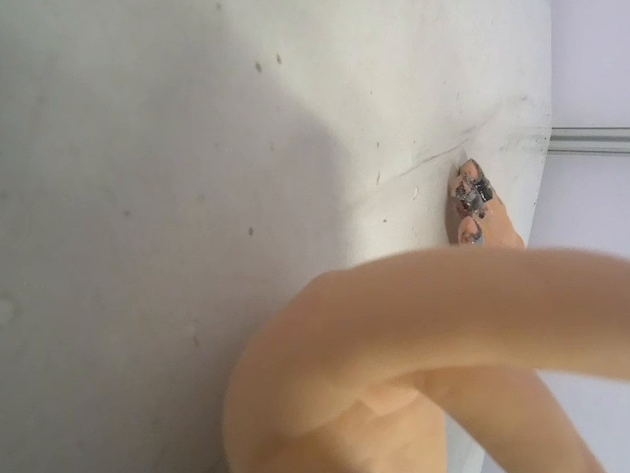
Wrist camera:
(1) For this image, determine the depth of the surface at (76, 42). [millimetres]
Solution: I'd say 62 millimetres.
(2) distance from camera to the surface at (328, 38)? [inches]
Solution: It's roughly 5 inches from the lens.
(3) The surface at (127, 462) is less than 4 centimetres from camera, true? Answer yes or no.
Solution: no
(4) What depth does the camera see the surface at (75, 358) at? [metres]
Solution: Looks like 0.07 metres.
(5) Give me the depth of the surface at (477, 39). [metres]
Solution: Close to 0.24 metres.
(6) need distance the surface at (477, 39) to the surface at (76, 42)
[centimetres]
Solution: About 22 centimetres, straight-line.
